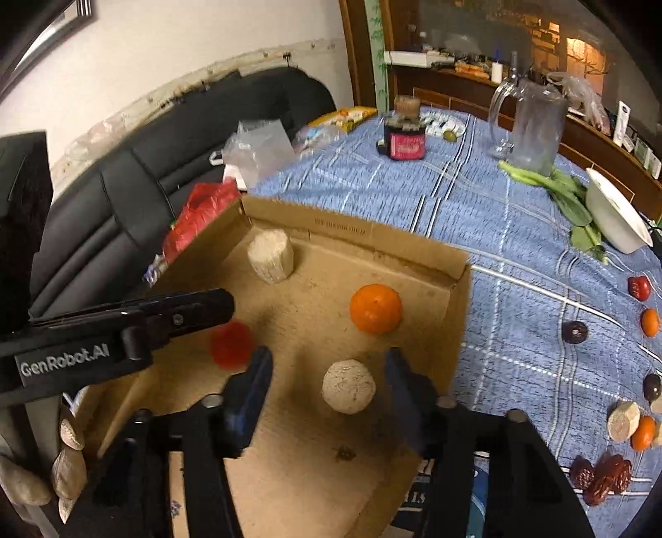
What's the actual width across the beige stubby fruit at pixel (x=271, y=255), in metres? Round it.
It's about 0.03 m across.
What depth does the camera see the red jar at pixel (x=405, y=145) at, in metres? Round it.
The depth is 0.28 m.
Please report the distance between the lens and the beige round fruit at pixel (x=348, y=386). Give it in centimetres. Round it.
Its depth is about 12 cm.
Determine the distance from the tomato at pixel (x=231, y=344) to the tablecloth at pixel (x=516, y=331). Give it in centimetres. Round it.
approx 20 cm
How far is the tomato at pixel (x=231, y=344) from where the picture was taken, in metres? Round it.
It's about 0.15 m away.
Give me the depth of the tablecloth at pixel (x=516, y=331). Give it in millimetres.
The tablecloth at pixel (x=516, y=331) sits about 149 mm away.
